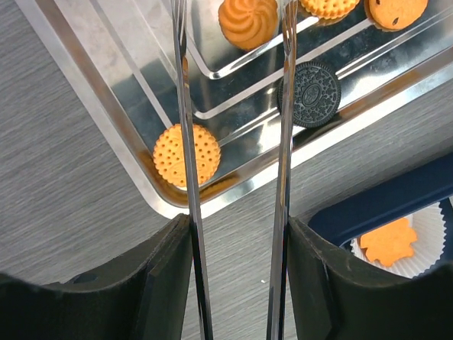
### To stack the orange swirl cookie near 248,22 on top of the orange flower cookie near 386,244, which way across the picture must the orange swirl cookie near 248,22 be moved, right or left?
right

### Which of the image's two halves, left or right, should you print if you want the white paper cup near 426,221 out of the print?
left

### Would a small move of the gripper to the camera's right take it farther from the white paper cup?
no

### Measured horizontally, which side edge of the photo is a shorter distance from the tray near 111,46: left or right?
left

### In the camera's image, would moving the orange flower cookie near 386,244 straight to the left head it toward the orange swirl cookie near 248,22?
yes

### Is the pixel column number of the tray near 111,46 higher than that of the image's centre column?
no

